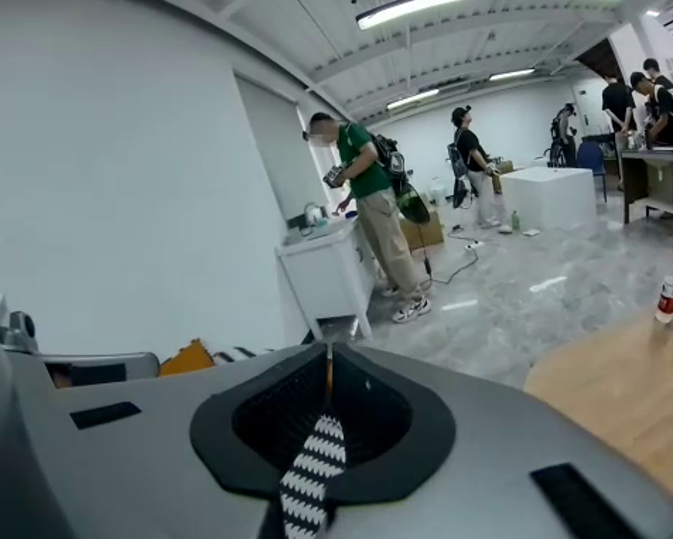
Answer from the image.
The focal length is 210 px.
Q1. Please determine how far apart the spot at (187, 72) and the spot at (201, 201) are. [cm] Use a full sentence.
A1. Measured in 3D, the distance from the spot at (187, 72) to the spot at (201, 201) is 91.4 centimetres.

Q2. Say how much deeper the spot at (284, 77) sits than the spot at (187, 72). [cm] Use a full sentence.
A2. Along the viewing axis, the spot at (284, 77) lies beyond the spot at (187, 72) by 117.3 centimetres.

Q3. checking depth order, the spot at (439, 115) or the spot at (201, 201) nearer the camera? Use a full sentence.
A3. In the comparison between the spot at (439, 115) and the spot at (201, 201), the closer to the camera is the spot at (201, 201).

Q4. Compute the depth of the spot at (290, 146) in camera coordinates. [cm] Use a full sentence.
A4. Measured from the camera, the spot at (290, 146) is 222.1 centimetres away.

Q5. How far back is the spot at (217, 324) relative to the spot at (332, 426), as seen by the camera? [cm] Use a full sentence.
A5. The spot at (217, 324) sits deeper in the scene than the spot at (332, 426), by 37.4 centimetres.

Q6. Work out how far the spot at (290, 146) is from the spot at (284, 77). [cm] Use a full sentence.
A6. The segment joining the spot at (290, 146) and the spot at (284, 77) has a length of 98.8 centimetres.

